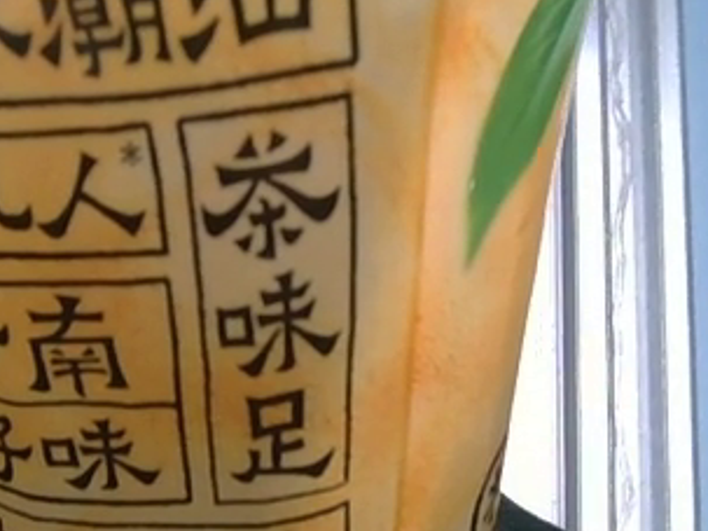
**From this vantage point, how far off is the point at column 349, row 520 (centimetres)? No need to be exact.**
It's 7 centimetres away.

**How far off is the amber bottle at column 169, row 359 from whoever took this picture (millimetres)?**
The amber bottle at column 169, row 359 sits about 57 millimetres away.

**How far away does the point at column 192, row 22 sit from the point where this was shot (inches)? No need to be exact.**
Estimated at 2 inches.

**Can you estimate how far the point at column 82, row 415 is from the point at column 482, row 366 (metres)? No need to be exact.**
That's roughly 0.03 metres.

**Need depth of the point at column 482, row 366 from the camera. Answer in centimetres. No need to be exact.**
About 7 centimetres from the camera.

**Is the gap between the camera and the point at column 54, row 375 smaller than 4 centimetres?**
no

